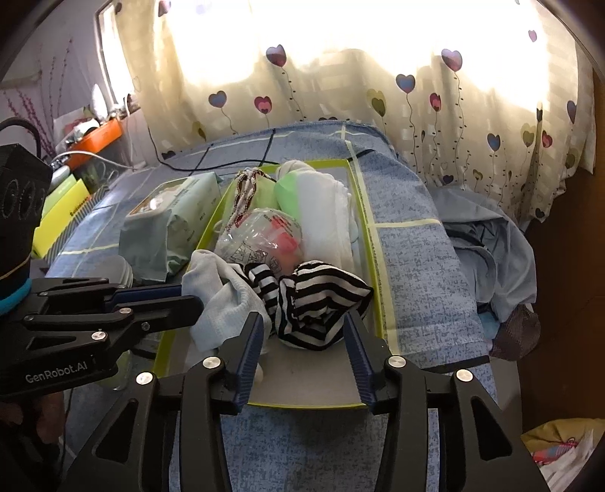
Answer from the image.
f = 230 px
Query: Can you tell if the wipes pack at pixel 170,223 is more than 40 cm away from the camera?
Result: no
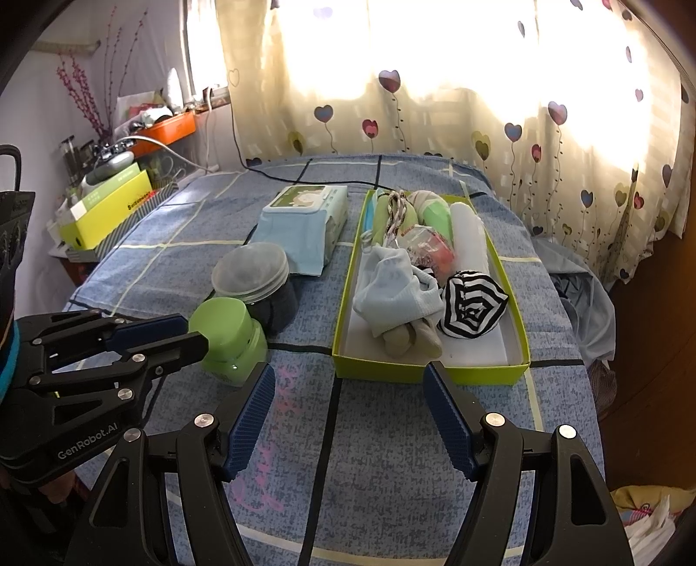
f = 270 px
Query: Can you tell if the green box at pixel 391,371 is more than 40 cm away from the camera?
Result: no
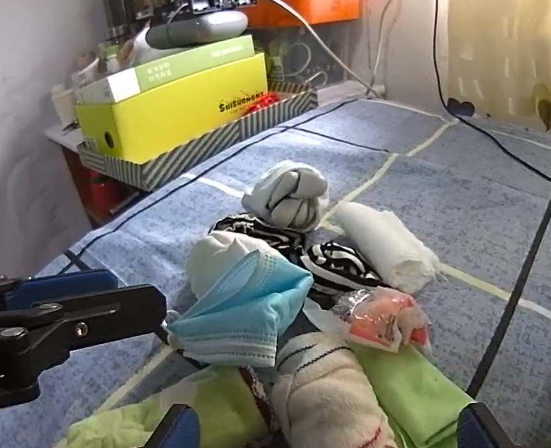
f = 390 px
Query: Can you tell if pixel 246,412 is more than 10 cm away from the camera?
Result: yes
